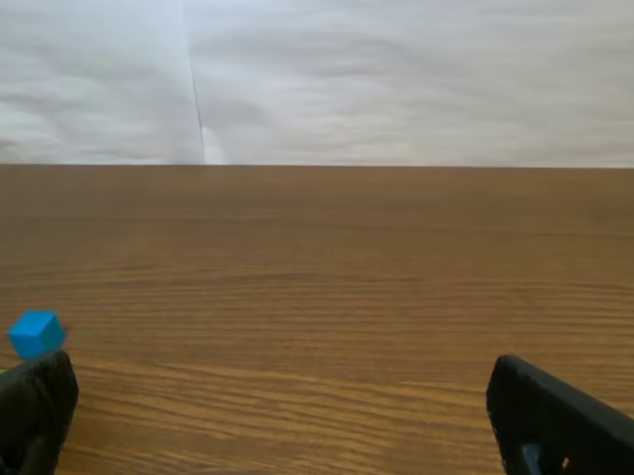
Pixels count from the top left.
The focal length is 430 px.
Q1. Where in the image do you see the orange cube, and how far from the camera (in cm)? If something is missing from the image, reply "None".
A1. None

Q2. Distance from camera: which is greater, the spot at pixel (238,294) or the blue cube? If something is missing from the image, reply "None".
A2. spot at pixel (238,294)

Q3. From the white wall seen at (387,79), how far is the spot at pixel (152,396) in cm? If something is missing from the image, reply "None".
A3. 46.3

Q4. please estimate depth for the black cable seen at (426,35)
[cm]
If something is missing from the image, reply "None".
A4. None

